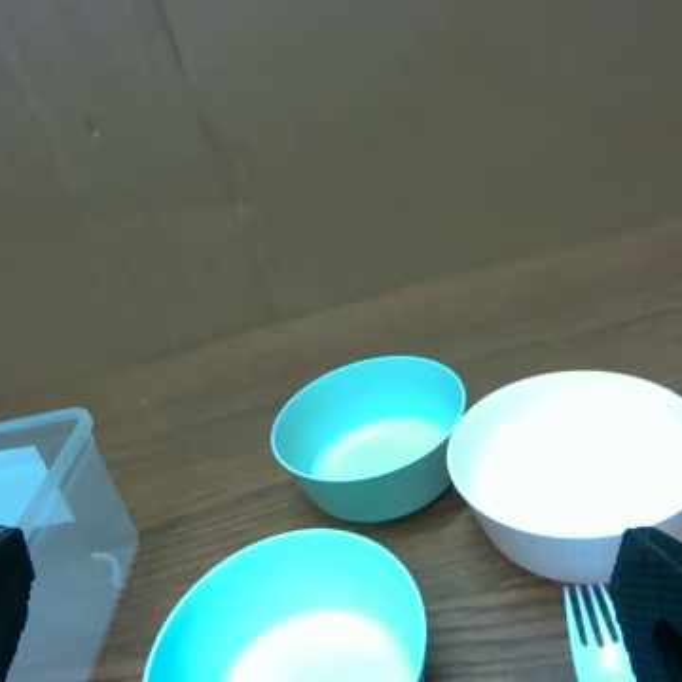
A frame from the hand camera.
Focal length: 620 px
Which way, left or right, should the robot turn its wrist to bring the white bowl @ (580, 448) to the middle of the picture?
right
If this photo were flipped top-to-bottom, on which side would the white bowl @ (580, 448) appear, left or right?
right
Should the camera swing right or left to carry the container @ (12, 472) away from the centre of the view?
right
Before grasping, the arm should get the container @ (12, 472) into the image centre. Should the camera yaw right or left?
left
